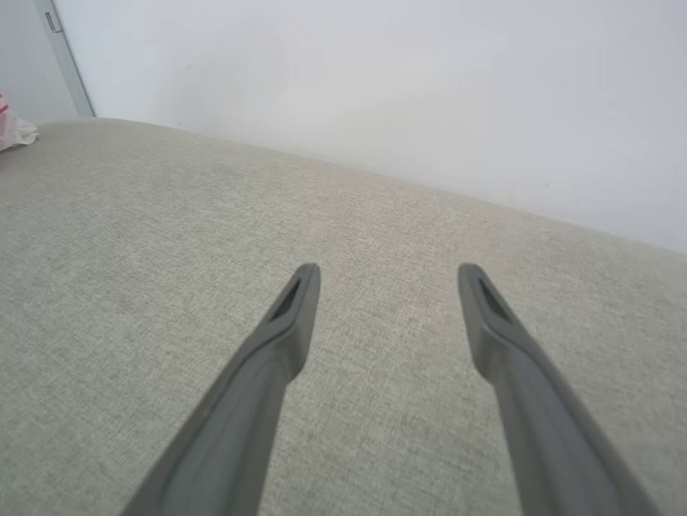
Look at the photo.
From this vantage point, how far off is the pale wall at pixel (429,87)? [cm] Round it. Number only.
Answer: 45
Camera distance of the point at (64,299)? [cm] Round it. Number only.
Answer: 21
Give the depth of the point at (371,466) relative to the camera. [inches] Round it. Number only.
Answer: 5
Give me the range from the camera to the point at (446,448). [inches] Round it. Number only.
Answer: 5
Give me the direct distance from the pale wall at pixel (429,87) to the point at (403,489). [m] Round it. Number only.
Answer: 0.46
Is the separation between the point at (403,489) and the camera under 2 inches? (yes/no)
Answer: No
